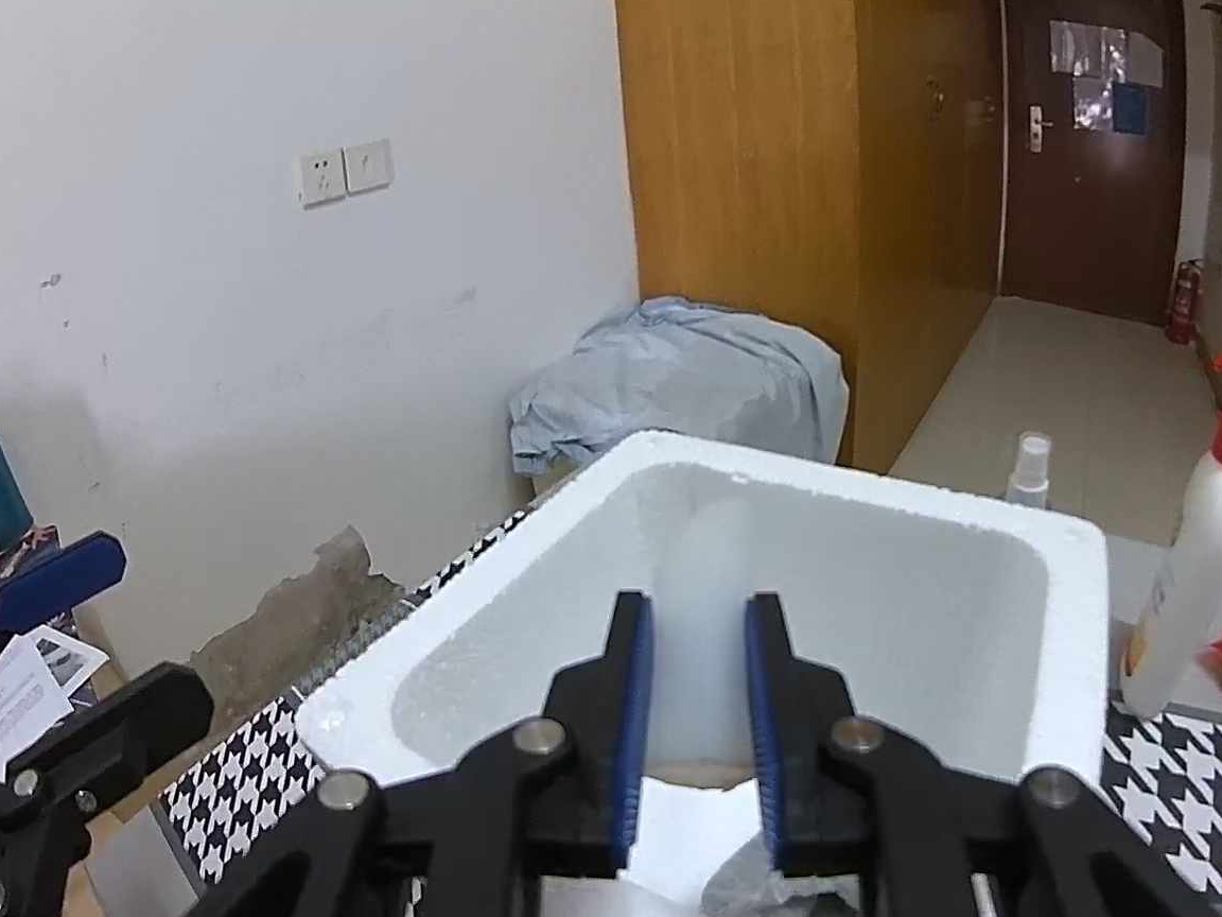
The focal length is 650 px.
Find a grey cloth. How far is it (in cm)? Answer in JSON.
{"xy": [660, 365], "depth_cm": 134.7}
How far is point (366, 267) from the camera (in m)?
0.992
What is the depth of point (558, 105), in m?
1.254
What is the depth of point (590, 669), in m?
0.095
